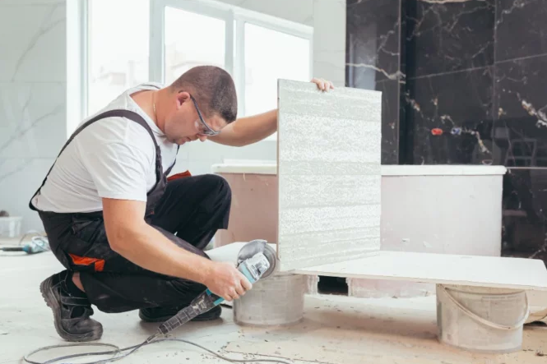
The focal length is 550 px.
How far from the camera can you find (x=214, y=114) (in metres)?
1.58

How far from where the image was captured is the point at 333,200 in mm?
1837

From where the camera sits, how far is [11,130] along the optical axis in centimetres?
429

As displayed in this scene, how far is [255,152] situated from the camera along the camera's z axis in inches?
170

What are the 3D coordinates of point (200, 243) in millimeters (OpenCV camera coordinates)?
(-266, 224, 2000)

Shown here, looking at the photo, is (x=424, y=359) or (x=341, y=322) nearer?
(x=424, y=359)

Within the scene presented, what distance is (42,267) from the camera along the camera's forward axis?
2.90m

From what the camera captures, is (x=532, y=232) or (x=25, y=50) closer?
(x=532, y=232)

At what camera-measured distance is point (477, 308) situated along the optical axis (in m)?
1.64

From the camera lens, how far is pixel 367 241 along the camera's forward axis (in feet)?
6.43

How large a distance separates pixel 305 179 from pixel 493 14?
1924 millimetres

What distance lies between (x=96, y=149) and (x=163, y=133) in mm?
247

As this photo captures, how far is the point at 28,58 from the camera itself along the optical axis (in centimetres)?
426

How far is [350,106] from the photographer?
187 cm

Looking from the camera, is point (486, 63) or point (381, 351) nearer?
point (381, 351)

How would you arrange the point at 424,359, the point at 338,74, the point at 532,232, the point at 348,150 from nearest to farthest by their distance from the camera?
the point at 424,359 → the point at 348,150 → the point at 532,232 → the point at 338,74

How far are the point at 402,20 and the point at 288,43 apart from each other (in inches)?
49.1

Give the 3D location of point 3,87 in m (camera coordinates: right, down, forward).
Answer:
(-2.10, -0.74, 4.29)

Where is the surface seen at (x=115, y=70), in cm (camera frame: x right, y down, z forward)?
(-132, -94, 462)

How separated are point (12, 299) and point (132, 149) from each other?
117 cm

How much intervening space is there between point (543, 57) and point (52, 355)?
8.21 feet

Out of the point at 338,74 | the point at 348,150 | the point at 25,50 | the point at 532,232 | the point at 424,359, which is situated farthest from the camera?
the point at 25,50

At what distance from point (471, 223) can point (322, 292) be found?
2.47 ft
